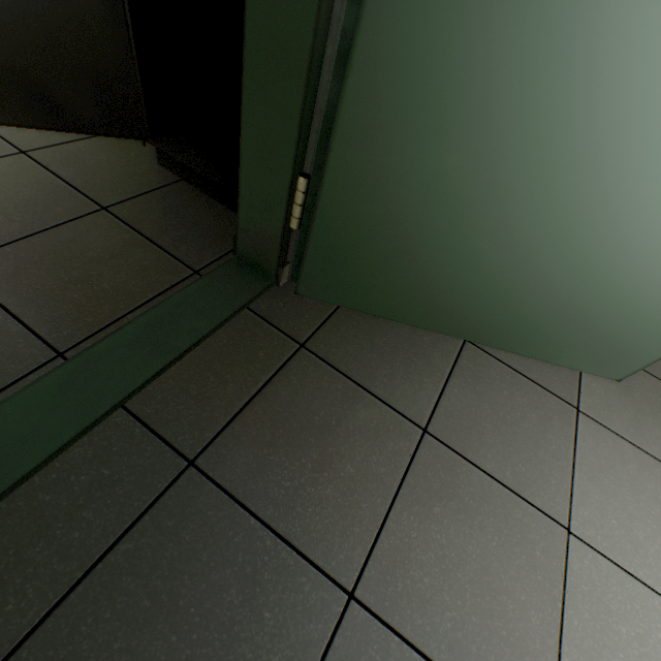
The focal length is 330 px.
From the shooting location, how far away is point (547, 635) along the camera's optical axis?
82 cm

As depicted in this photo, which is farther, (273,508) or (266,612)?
(273,508)

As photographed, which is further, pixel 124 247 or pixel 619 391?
pixel 619 391

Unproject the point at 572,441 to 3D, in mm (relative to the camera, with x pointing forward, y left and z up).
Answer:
(1206, -884, -405)

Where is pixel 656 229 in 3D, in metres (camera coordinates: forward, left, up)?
(0.91, -0.89, 0.28)

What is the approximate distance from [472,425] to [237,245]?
1092 mm

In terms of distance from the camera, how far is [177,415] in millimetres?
921

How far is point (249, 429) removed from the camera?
0.95 m

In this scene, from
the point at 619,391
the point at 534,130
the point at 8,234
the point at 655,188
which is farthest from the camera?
the point at 619,391

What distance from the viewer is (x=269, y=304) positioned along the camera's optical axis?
4.10ft

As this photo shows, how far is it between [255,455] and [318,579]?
33 centimetres

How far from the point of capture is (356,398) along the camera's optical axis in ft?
3.59

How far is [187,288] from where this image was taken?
116 centimetres

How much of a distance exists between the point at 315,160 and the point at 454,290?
628mm

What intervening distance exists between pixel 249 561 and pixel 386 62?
3.78 feet

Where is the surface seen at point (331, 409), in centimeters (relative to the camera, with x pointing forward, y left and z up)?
(105, 0, -25)

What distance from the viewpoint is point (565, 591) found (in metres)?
0.89

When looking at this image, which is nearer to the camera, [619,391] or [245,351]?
[245,351]

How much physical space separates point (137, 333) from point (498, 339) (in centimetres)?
130

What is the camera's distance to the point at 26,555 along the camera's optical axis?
68 centimetres

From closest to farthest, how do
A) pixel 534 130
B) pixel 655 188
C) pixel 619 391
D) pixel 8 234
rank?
pixel 534 130
pixel 655 188
pixel 8 234
pixel 619 391

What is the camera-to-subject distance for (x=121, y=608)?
0.67m

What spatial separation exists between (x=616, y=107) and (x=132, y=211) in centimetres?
159
